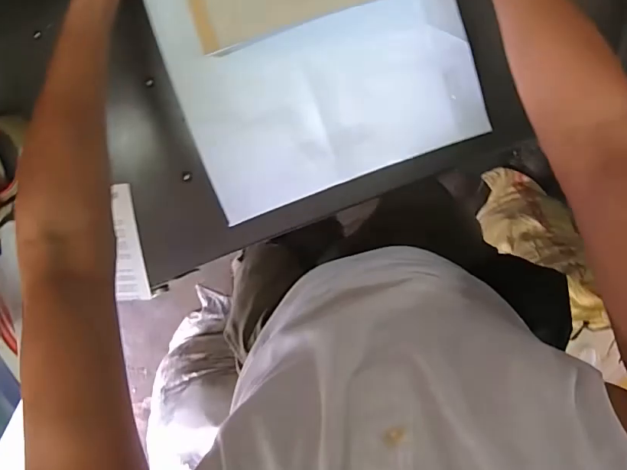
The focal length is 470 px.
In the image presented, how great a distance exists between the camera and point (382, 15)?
46.1 centimetres

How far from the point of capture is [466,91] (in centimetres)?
48.7

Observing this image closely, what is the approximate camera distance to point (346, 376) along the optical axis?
10.86 inches

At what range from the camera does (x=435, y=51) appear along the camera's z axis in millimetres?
474

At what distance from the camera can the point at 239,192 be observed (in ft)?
1.702

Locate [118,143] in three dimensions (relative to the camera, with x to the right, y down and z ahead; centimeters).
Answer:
(-23.0, -10.3, 50.6)

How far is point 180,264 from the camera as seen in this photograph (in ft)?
1.884

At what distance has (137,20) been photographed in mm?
452

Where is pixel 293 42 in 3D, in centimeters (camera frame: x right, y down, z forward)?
(-2.7, -20.3, 47.0)

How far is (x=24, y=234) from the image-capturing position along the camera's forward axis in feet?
0.954

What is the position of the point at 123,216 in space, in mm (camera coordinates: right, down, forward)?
(-232, -21, 538)

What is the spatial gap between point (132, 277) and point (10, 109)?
261 mm

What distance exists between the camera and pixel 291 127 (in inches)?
19.62
